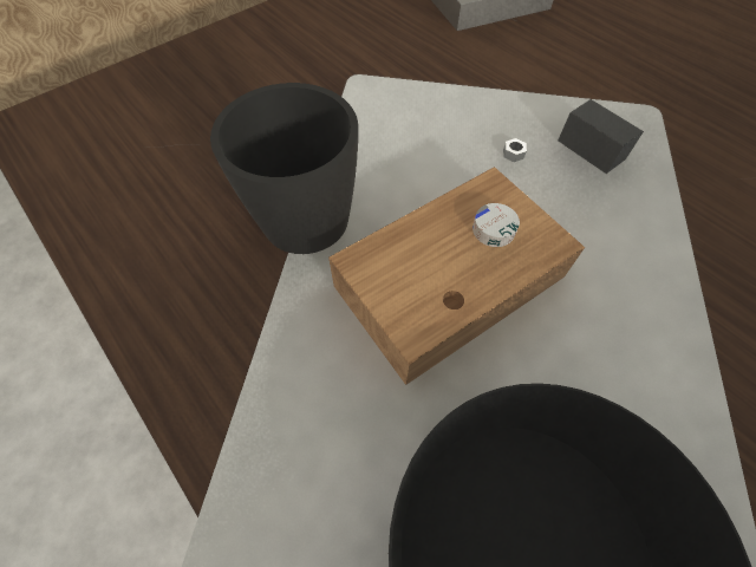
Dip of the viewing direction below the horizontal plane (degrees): 59
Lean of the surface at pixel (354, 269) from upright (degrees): 90
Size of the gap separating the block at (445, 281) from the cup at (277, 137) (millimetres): 23
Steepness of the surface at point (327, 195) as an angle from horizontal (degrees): 84
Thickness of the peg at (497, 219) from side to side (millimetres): 26
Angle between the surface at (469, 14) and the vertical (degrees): 0
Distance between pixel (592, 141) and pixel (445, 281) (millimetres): 187
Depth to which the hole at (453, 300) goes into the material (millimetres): 10
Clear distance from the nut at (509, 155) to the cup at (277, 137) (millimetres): 133
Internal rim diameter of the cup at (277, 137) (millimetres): 76
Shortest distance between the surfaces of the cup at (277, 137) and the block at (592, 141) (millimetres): 181
